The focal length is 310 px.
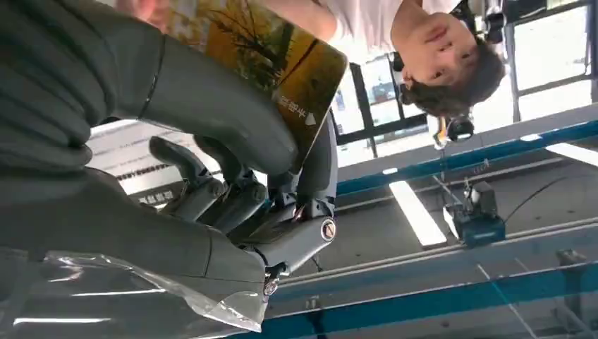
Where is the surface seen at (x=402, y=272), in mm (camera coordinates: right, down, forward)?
(727, 717, 2152)

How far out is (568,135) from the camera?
10.417 ft

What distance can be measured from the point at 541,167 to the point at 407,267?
2333 millimetres

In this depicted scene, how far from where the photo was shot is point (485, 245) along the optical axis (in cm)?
200.8

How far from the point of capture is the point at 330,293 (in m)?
2.301

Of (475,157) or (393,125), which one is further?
(393,125)

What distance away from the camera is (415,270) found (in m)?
2.133

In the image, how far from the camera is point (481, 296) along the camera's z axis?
1787 millimetres

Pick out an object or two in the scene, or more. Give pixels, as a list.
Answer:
- card (281, 63)

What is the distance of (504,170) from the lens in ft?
11.118

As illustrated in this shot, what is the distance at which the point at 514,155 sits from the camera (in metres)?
3.291

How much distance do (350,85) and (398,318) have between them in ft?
11.718

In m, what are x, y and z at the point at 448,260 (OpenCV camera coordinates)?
(1.022, 0.610, 2.087)

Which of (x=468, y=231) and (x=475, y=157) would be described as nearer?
(x=468, y=231)

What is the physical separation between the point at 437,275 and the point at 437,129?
1.059 meters

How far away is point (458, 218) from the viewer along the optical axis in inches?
79.00

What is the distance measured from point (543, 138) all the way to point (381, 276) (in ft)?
8.271
